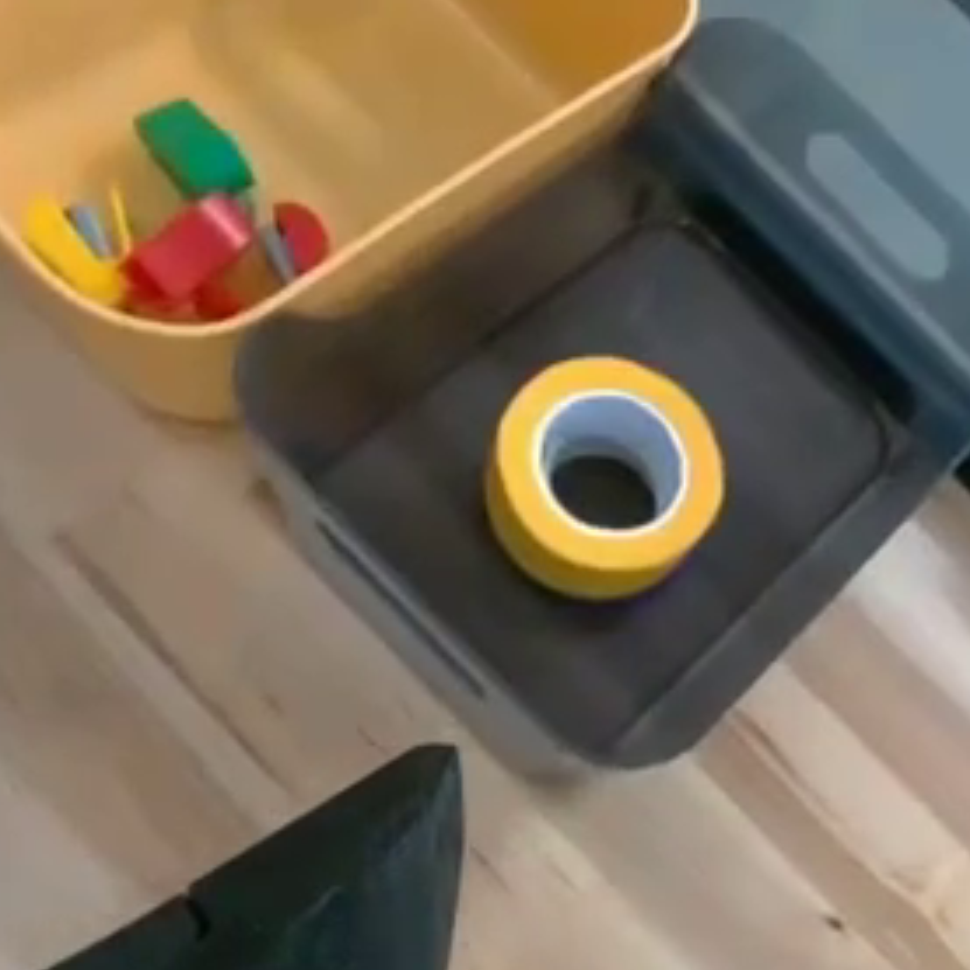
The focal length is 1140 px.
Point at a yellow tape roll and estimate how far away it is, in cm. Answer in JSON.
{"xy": [604, 404], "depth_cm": 30.8}
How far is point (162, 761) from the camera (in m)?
0.300
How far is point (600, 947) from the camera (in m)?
0.316
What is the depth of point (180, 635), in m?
0.311
